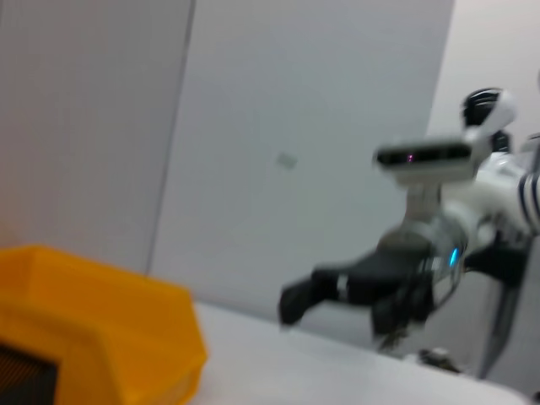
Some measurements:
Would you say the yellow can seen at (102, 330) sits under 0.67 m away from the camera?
Yes

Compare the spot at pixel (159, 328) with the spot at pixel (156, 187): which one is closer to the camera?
The spot at pixel (159, 328)

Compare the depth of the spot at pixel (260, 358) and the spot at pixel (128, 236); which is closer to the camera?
The spot at pixel (260, 358)

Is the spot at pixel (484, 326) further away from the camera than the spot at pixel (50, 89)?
Yes

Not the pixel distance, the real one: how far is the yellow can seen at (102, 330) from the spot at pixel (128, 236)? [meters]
Approx. 0.419 m

